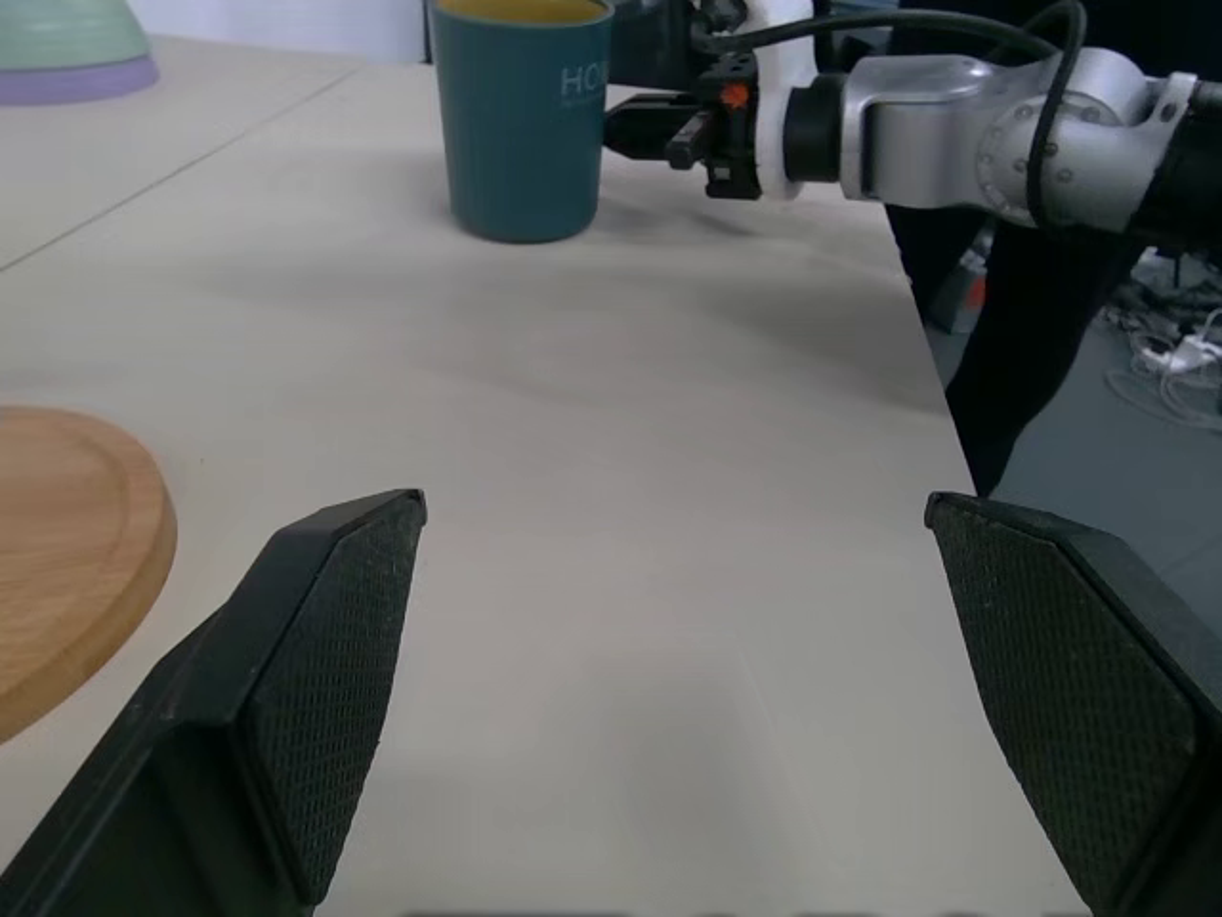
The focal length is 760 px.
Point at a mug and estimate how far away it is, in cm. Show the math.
Position in the image: (520, 119)
Edge pixels: (442, 122), (602, 122)
Size in pixels = 602 − 442 = 160 px
True size ≈ 7.8 cm
Depth = focal length × true size / size in pixels = 760 × 7.8 / 160 = 37.0 cm
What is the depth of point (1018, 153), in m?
0.296
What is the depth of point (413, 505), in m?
0.101
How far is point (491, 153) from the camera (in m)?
0.357
